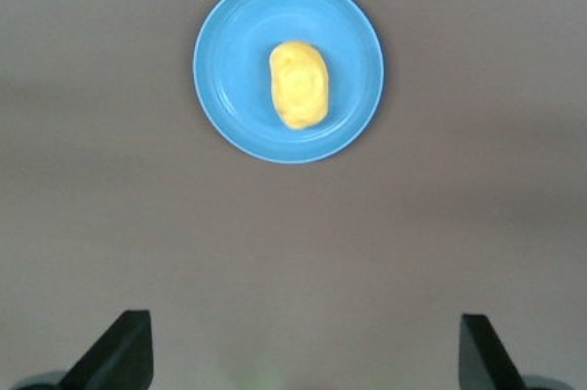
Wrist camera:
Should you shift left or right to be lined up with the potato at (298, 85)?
left
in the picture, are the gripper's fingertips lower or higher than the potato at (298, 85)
Lower
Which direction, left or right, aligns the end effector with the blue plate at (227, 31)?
left
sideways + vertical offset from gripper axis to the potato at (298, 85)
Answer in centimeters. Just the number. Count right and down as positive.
[-3.2, -6.6]
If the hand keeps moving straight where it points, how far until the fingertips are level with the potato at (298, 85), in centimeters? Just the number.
37.3
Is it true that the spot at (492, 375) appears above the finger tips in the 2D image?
Nope
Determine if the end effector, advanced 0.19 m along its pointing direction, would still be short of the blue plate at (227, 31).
Yep
